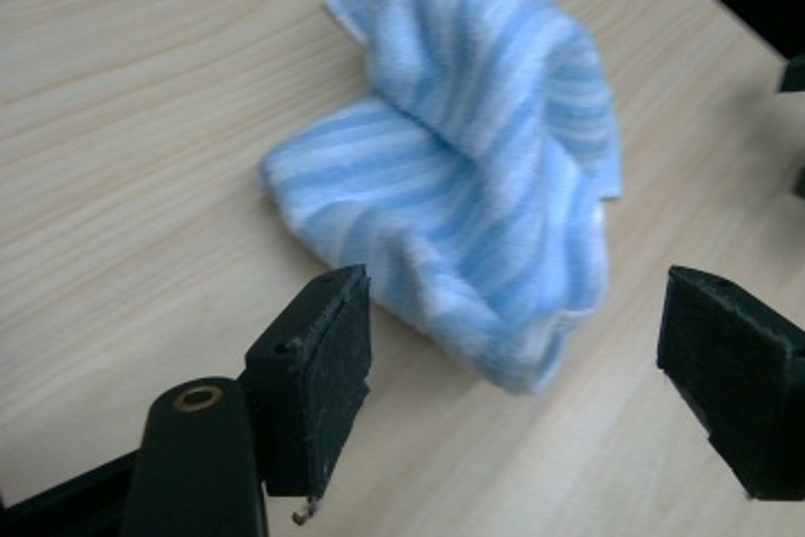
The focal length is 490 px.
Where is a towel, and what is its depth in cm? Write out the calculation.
Pixel: (439, 184)
Edges: (330, 115), (601, 226)
Size in pixels = sqrt((601 - 330)**2 + (226 - 115)**2) = 293 px
Physical size ~ 12.4 cm
Depth = focal length * physical size / size in pixels = 490 * 12.4 / 293 = 20.7 cm
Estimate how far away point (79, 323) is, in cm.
16.7
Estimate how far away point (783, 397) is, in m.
0.068
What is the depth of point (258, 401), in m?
0.069
